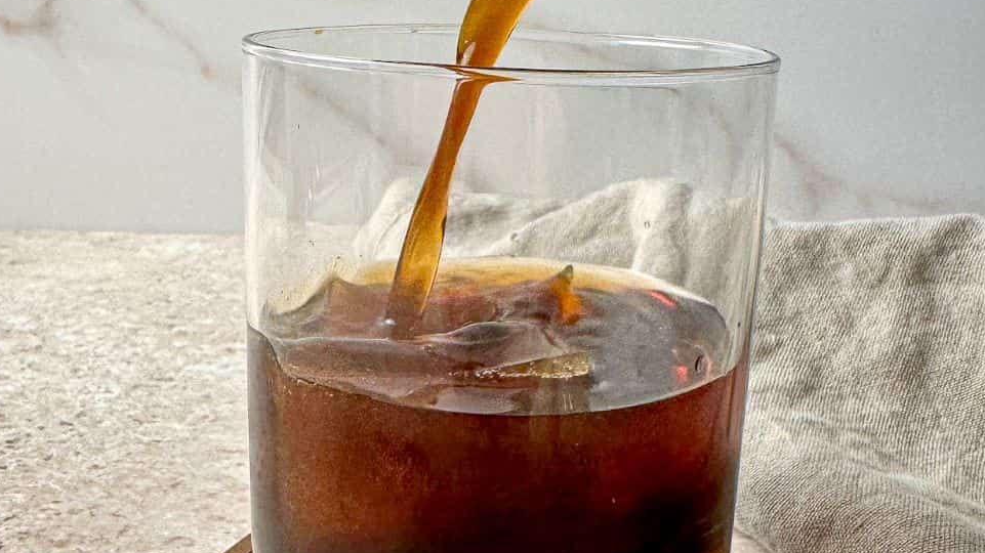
Question: Please estimate the real-world length of the glass rim, taking its longest visible dimension.
Answer: 8.1 cm.

Question: How far is the clear glass tumbler @ [509, 385] from the glass rim @ [536, 75]?
Answer: 4.6 cm.

Question: Tell me how far into the scene the clear glass tumbler sits, measured from the camera.
Answer: 32.0 cm.

